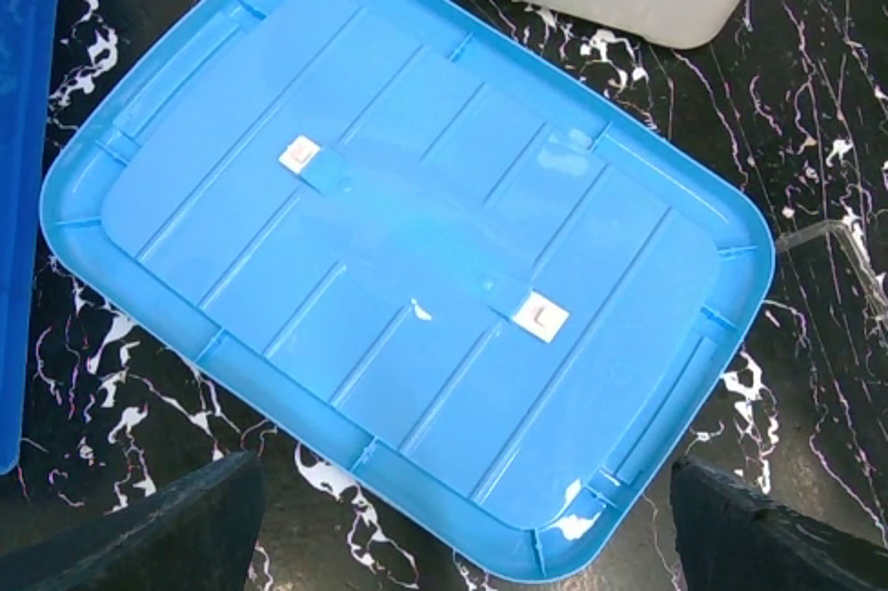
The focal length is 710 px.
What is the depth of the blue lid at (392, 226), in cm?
37.0
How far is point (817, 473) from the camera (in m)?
0.364
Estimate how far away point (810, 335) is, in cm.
38.1
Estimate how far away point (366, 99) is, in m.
0.387
